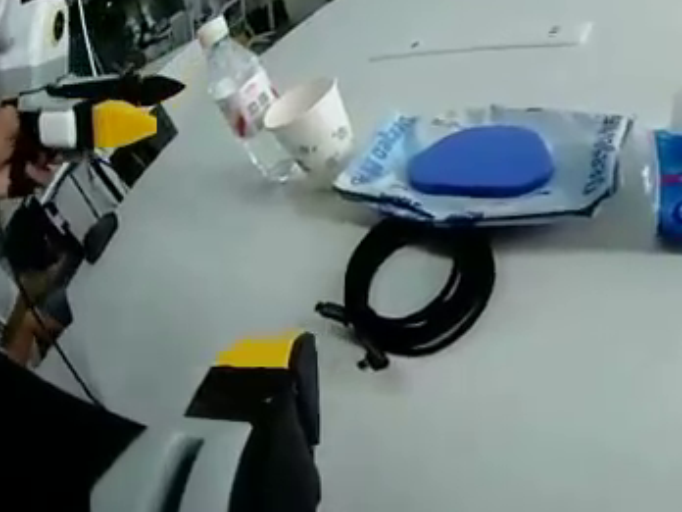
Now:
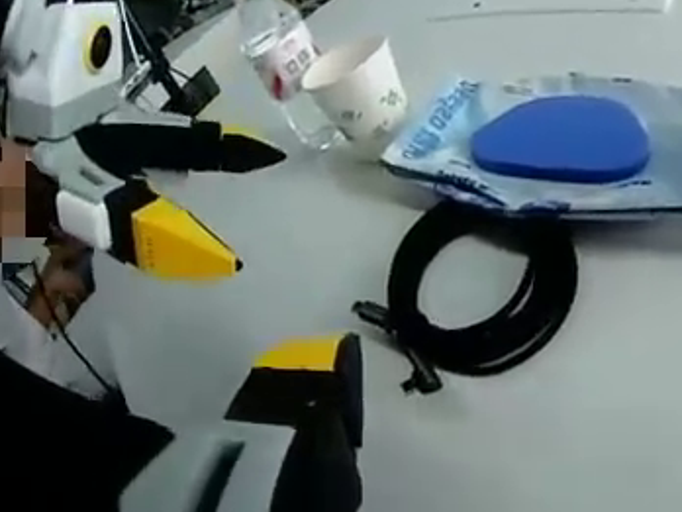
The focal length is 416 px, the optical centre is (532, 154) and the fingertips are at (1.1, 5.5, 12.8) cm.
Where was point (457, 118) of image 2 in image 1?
[396, 149]
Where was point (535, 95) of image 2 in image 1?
[461, 126]
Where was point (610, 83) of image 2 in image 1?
[524, 112]
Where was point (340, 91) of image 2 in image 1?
[296, 129]
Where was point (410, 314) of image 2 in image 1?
[362, 310]
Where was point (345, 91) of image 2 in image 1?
[301, 129]
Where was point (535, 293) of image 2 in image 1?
[460, 286]
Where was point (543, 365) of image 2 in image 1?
[470, 346]
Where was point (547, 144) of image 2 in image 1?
[470, 166]
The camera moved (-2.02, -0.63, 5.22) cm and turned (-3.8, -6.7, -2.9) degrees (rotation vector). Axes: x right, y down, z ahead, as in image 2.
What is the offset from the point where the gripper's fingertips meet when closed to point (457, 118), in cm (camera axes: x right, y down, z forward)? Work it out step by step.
In image 1: (396, 149)
Lens distortion: small
Corrected for the turn = (396, 149) rotated by (3.8, 6.7, 2.9) degrees = (449, 116)
Shift in x = 449 − 457 = -8 px, too small to triangulate
Depth ≈ 31.0 cm
Right of the camera = (x − centre x) × depth / focal length = (457 − 532) × 31.0 / 416 = -5.6 cm
Down from the camera = (y − centre y) × depth / focal length = (118 − 154) × 31.0 / 416 = -2.7 cm
From the fingertips = (right, down, depth) − fingertips = (-5.6, -2.7, 31.0) − (1.1, 5.5, 12.8) = (-6.7, -8.2, 18.2) cm
If I closed now, would that point be between the fingertips? no
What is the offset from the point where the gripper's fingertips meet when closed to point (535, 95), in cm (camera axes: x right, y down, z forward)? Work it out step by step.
In image 1: (461, 126)
Lens distortion: small
Corrected for the turn = (461, 126) rotated by (3.8, 6.7, 2.9) degrees = (512, 96)
Shift in x = 512 − 535 = -23 px
Pixels from centre = 512 − 532 = -20 px
Depth = (focal length × move right − pixels from centre × move ahead) / shift = (416 × (-2.02) − (-20) × 5.22) / (-23) = (-840.32 − (-104.4)) / (-23) = -735.92 / (-23) = 32.0 cm
Right of the camera = (x − centre x) × depth / focal length = (535 − 532) × 32.0 / 416 = 0.2 cm
Down from the camera = (y − centre y) × depth / focal length = (95 − 154) × 32.0 / 416 = -4.5 cm
From the fingertips = (right, down, depth) − fingertips = (0.2, -4.5, 32.0) − (1.1, 5.5, 12.8) = (-0.9, -10.0, 19.2) cm
If I closed now, would that point be between the fingertips? no
